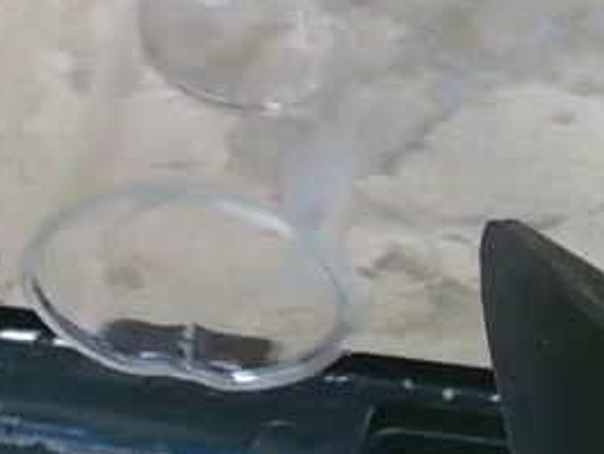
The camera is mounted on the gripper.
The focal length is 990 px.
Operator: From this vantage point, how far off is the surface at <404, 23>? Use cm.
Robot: I'd say 20.6 cm.
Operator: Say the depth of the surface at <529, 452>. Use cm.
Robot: It's 12.8 cm away.
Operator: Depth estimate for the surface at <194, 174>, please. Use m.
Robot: It's about 0.250 m away.
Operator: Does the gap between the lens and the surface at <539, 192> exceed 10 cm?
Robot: yes
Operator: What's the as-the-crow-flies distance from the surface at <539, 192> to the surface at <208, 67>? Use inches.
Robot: approx 3.4 in
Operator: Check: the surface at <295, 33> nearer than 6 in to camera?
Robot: no
